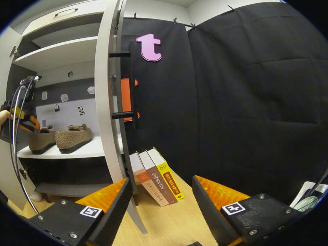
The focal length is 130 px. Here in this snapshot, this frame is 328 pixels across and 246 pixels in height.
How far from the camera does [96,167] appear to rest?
570 mm

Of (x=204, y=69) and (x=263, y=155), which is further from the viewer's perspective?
(x=204, y=69)

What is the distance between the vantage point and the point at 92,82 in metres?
0.597

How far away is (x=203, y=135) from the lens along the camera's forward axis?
3.333 ft

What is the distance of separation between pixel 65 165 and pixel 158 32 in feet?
4.397

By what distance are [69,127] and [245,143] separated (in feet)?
3.164

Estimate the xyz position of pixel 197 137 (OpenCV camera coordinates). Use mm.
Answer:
(282, 137, 1055)

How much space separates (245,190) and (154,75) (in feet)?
3.907

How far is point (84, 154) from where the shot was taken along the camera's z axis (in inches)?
14.48

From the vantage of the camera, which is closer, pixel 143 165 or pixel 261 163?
pixel 143 165

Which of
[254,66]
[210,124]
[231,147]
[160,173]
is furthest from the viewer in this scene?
[210,124]

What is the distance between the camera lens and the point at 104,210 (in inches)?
2.88

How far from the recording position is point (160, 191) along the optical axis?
0.461 meters

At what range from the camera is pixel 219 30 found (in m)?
0.679

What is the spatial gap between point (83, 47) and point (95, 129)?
1.600 feet

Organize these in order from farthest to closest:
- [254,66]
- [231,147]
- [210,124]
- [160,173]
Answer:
1. [210,124]
2. [231,147]
3. [254,66]
4. [160,173]

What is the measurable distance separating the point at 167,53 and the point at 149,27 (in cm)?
35.9

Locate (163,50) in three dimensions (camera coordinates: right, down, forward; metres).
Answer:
(0.001, -0.676, 0.908)

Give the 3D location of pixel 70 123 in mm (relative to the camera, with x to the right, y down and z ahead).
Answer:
(-519, 5, 580)

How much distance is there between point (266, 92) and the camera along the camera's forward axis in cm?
53.9

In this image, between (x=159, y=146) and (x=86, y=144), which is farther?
(x=159, y=146)

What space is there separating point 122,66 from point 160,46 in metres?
0.386

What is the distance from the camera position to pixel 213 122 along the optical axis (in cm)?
92.1
